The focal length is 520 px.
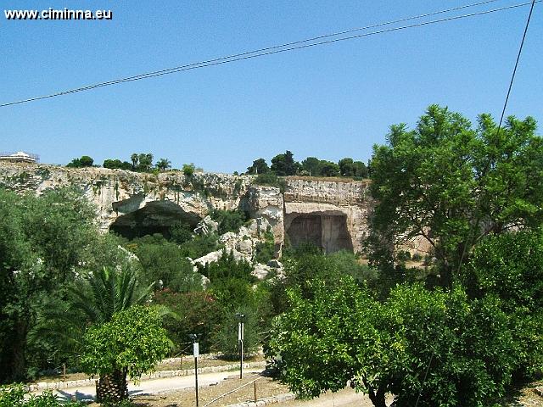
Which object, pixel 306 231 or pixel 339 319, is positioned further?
pixel 306 231

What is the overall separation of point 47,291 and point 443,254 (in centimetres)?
1572

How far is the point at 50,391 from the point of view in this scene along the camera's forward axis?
7.71m

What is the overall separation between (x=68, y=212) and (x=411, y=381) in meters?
15.4

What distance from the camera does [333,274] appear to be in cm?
2550

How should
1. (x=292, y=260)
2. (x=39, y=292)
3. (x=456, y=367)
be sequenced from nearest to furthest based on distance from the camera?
(x=456, y=367) → (x=39, y=292) → (x=292, y=260)

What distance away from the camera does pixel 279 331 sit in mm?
16422

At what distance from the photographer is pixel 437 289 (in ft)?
36.8

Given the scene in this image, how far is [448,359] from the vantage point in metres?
9.05

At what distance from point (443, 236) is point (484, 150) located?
3.77 meters

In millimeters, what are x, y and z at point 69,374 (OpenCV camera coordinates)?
(-7572, 6424, 19578)

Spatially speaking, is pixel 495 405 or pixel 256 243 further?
pixel 256 243

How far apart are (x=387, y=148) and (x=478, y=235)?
5276 mm

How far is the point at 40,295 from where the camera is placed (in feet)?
60.9

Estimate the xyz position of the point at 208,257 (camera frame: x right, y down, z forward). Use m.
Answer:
(-5.85, 4.99, 48.22)

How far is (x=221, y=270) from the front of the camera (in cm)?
4206

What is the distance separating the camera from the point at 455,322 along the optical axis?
9734 millimetres

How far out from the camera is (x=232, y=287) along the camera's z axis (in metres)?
27.8

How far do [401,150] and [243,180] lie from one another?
3719cm

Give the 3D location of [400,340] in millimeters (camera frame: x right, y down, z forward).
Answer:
(2290, 2441, 9281)

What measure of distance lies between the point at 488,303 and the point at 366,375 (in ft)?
9.58

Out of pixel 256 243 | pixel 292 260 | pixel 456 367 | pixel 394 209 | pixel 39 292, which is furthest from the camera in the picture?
pixel 256 243

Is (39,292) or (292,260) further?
(292,260)
